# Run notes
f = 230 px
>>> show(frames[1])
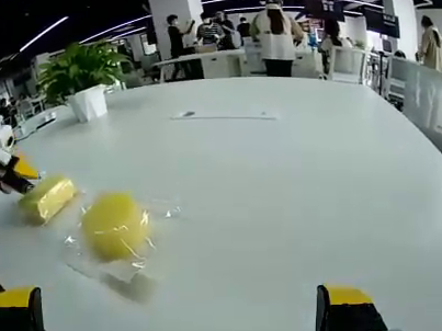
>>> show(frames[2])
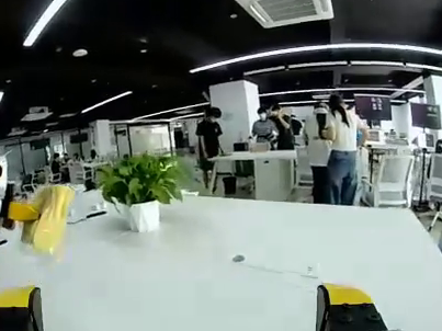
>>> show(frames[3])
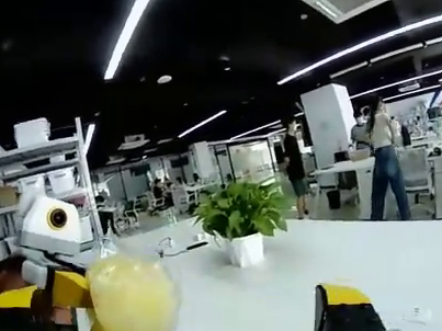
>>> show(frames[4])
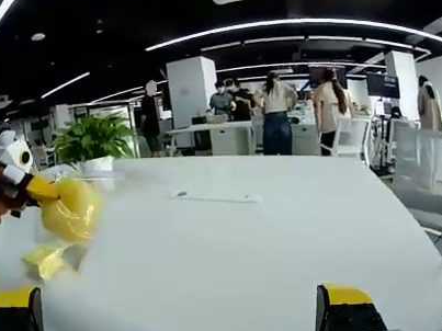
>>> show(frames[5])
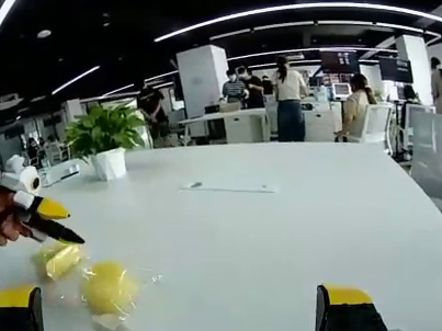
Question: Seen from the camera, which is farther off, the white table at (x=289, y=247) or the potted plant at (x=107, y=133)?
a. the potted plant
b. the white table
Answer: a

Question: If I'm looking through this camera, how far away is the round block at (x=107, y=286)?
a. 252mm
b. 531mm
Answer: a

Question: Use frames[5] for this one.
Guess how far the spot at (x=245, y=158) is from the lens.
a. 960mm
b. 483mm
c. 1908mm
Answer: a

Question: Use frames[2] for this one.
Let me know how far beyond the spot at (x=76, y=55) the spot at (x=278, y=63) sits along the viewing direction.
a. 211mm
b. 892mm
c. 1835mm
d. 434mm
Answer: c

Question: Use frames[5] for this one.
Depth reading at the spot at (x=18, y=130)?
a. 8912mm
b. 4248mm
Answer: b

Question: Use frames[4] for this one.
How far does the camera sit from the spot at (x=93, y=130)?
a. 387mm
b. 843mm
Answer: b

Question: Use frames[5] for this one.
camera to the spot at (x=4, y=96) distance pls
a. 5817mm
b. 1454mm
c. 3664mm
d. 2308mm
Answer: c

